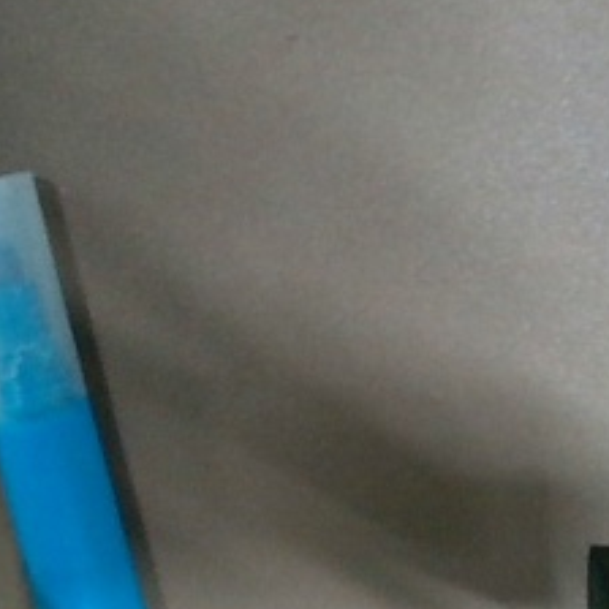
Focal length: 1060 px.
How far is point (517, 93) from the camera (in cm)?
15.3
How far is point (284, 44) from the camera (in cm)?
15.5
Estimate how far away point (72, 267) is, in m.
0.159
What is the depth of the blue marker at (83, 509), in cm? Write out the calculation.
Real size ≈ 1.5 cm
Edges: (16, 527), (121, 500)
Size in the image = √((121 − 16)² + (527 − 500)²) = 108 px
Distance from the camera = focal length × real size ÷ size in the image = 1060 × 1.5 ÷ 108 = 14.7 cm
